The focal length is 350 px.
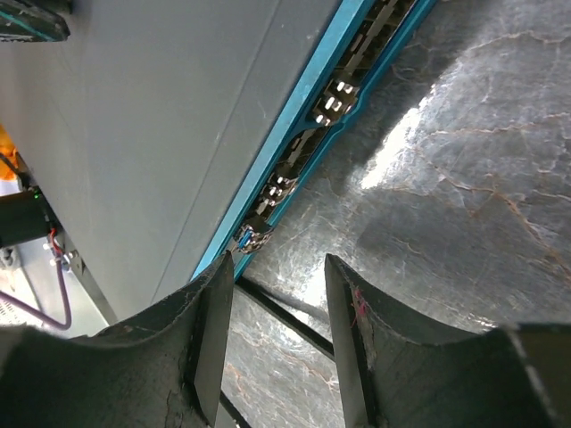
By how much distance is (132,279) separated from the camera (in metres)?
0.21

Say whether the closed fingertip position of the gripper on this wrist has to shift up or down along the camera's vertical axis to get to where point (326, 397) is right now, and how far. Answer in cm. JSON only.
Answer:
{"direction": "down", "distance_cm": 8.5}

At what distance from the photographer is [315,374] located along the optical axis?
0.20 metres

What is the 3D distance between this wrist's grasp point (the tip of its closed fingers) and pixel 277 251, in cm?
4.1

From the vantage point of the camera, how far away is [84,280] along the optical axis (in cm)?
44.9

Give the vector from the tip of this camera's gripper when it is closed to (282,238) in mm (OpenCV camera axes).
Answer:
(1, -8, 35)

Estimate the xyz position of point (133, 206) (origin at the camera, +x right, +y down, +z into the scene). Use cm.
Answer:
(-7.9, -0.4, 18.2)

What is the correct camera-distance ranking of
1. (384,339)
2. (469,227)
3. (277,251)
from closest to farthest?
(384,339), (469,227), (277,251)

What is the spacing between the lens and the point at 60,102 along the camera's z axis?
208mm

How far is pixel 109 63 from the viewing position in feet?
0.52

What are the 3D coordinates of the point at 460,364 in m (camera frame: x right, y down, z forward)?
(0.022, 0.019, 0.044)

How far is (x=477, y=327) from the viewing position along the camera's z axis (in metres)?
0.13

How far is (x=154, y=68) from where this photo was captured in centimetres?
13.5

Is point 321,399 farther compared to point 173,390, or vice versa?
point 321,399

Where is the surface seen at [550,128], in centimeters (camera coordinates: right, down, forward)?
(7.5, -2.4, 9.8)

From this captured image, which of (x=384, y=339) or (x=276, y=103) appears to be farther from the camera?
(x=276, y=103)

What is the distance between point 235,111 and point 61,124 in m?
0.17

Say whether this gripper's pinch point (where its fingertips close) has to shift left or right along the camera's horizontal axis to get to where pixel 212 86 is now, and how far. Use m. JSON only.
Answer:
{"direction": "left", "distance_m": 0.022}

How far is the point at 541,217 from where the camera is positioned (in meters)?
0.10

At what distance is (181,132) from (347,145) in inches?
2.60

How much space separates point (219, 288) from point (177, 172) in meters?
0.06

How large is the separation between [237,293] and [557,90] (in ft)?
0.63

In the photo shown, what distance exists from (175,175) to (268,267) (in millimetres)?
80

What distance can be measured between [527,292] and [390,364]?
0.265ft

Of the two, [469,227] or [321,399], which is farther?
[321,399]

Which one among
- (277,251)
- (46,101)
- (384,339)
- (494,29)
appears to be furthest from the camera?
(46,101)

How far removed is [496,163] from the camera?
109mm
